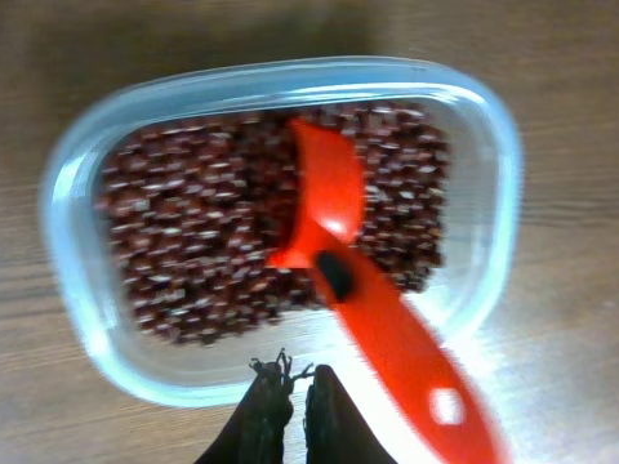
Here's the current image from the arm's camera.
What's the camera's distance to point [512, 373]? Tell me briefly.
Roughly 300 mm.

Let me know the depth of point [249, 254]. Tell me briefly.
170 mm or so.

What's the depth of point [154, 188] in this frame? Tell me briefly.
Its depth is about 145 mm.

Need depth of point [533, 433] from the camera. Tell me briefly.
Its depth is about 331 mm.

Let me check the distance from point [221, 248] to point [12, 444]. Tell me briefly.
~188 mm

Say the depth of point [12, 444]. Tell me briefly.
Roughly 231 mm from the viewpoint.

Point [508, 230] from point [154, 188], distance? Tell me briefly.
Looks like 133 mm.

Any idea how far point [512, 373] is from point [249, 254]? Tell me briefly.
Somewhere around 233 mm.

